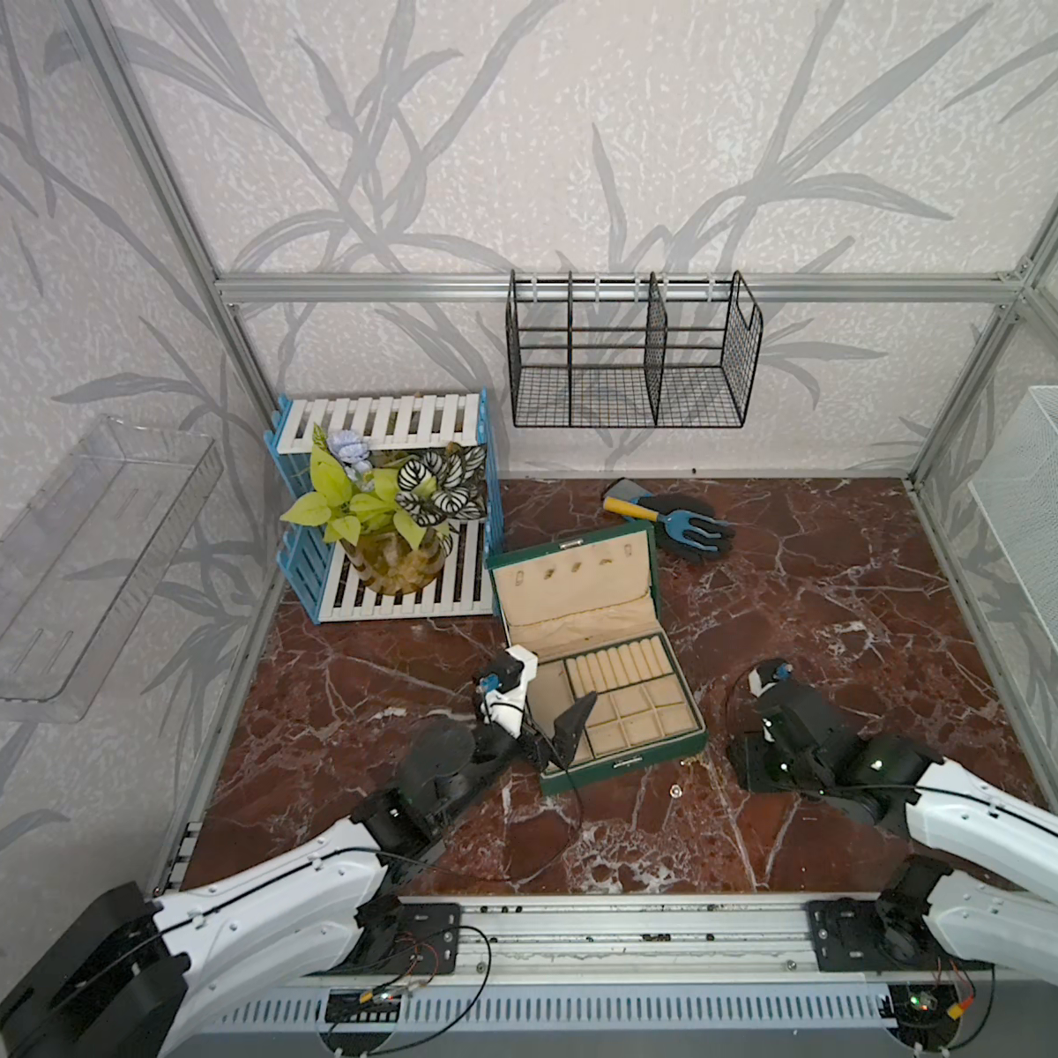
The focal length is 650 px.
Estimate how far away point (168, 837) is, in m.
0.870
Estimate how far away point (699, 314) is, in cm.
102.2
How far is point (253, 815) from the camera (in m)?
0.852
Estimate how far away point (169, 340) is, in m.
0.891
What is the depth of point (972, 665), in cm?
98.9
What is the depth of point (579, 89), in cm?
78.8
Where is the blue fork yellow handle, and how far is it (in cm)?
(679, 525), 112.8 cm
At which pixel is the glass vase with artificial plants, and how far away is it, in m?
(391, 514), 0.850 m
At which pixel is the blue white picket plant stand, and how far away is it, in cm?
(389, 506), 85.1 cm
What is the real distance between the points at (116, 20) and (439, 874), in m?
1.056
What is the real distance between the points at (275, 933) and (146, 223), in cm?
85.0
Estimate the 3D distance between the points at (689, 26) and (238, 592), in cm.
101.9
